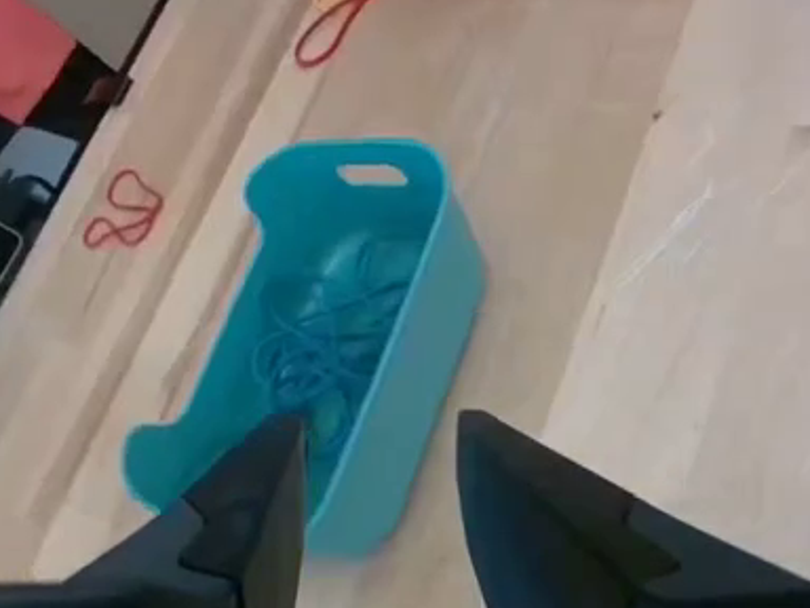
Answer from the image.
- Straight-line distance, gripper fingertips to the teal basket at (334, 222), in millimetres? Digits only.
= 210
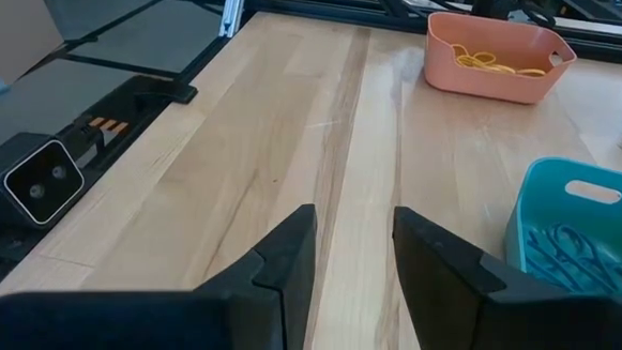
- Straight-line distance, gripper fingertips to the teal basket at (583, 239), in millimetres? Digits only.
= 222
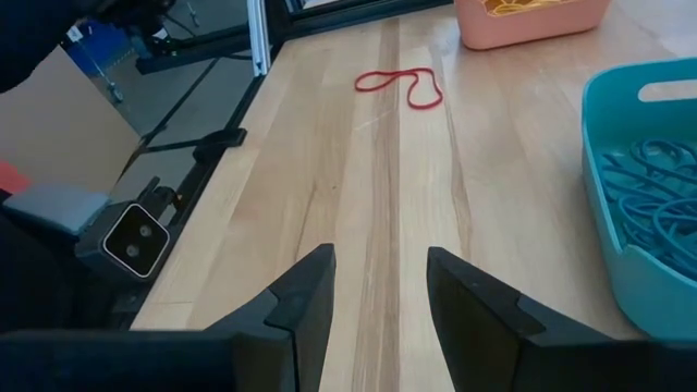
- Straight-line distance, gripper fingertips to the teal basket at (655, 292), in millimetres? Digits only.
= 114
